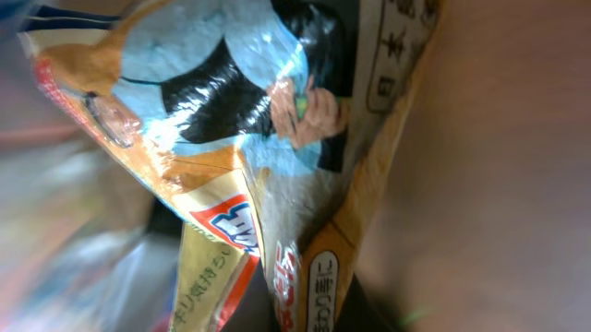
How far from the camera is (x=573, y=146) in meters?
0.237

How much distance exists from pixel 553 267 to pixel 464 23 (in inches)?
9.88

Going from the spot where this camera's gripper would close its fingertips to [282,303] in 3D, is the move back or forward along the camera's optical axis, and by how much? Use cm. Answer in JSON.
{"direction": "back", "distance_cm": 3.2}

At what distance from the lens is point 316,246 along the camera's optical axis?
0.063 m

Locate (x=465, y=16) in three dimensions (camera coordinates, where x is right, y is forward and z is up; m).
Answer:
(0.180, 0.309, 0.155)

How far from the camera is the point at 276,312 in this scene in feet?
0.198

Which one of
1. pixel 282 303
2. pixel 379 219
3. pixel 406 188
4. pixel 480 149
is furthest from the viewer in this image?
pixel 379 219

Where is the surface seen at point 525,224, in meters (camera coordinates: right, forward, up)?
(0.222, 0.283, -0.057)

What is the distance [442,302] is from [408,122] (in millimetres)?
251

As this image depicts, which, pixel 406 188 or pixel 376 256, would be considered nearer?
pixel 406 188

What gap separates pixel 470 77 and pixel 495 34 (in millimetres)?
46

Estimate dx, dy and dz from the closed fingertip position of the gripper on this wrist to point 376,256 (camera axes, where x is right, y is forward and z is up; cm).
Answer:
(15.6, 46.5, -13.8)

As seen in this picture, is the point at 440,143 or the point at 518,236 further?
the point at 440,143

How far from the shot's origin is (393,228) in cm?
49.1

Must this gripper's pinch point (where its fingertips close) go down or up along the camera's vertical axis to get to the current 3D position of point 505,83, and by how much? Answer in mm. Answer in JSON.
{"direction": "up", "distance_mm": 112}

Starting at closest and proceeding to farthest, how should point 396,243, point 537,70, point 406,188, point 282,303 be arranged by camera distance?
point 282,303, point 537,70, point 406,188, point 396,243

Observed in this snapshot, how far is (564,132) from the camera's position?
0.241m

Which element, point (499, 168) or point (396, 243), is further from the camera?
point (396, 243)

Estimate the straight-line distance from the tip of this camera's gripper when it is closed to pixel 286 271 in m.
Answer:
0.031

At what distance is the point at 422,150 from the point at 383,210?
0.150 m

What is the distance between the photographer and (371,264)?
0.579 meters

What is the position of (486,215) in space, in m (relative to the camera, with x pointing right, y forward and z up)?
(0.210, 0.323, -0.055)

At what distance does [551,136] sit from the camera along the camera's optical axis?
251 millimetres

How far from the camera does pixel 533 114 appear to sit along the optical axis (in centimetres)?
26.2

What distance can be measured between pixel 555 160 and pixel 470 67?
12.2 centimetres

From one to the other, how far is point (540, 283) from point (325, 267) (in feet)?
1.062

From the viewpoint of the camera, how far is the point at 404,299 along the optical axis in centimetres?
48.8
